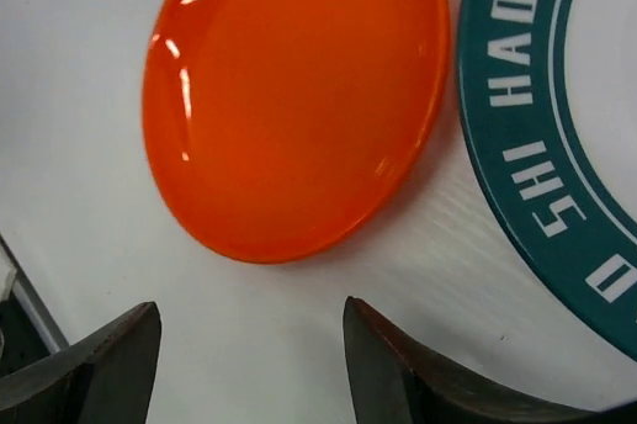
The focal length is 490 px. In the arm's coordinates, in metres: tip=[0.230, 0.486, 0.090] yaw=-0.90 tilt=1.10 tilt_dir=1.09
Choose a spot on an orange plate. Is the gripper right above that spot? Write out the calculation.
Orange plate: pixel (297, 64)
Where the gripper would land: (340, 306)
Gap right in the picture ≈ -0.013 m
Gap up in the picture ≈ 0.098 m
Picture right, in the arm's axes = (cos(yaw), sin(yaw)) = (cos(-0.90), sin(-0.90)) = (0.622, -0.783)
Picture up, in the arm's axes = (-sin(yaw), cos(yaw)) = (0.783, 0.622)
Move = gap right × picture right + gap up × picture up = -0.013 × (0.622, -0.783) + 0.098 × (0.783, 0.622) = (0.069, 0.071) m
Goal = tip + move = (0.230, 0.486) + (0.069, 0.071) = (0.299, 0.557) m
Length of the move = √(0.069² + 0.071²) = 0.099 m
Lined up (within 0.02 m)? 0.099 ≥ 0.02, so no
